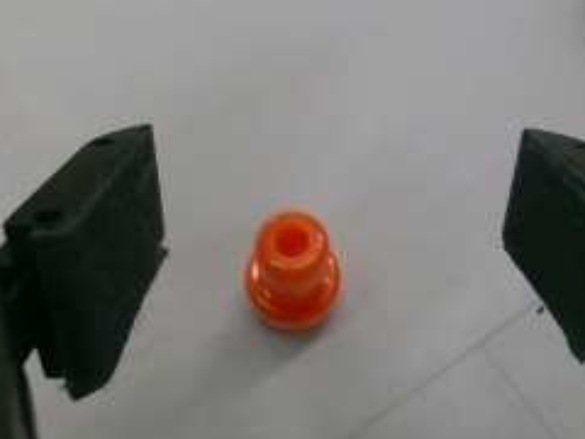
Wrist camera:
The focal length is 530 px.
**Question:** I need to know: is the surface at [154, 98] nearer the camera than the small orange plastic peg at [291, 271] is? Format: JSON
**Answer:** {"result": false}

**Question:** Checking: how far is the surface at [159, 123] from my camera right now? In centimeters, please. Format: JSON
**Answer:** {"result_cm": 18.1}

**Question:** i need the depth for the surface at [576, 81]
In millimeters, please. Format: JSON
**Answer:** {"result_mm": 187}

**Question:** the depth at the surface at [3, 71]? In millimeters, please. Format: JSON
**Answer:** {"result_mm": 191}

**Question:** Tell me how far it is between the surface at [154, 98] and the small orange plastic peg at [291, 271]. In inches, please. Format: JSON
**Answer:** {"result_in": 3.8}

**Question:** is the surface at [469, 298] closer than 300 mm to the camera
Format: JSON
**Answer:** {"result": true}

